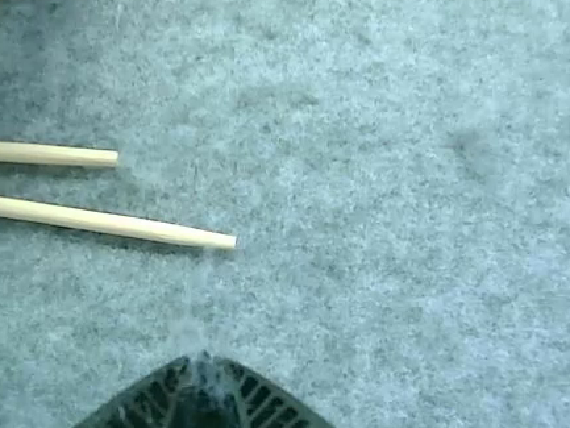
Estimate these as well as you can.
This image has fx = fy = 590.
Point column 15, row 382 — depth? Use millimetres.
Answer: 148
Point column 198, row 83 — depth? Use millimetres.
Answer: 195
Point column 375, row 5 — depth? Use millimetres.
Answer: 220
